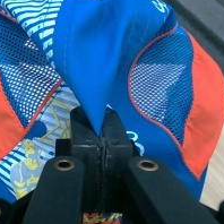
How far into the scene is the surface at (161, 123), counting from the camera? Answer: 13.7 cm.
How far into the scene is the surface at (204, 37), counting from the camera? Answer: 142.0 cm.
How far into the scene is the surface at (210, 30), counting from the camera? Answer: 145.6 cm.
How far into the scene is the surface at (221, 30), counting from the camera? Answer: 147.5 cm.
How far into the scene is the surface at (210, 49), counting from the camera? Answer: 139.8 cm.
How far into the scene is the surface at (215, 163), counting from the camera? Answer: 44.1 cm.
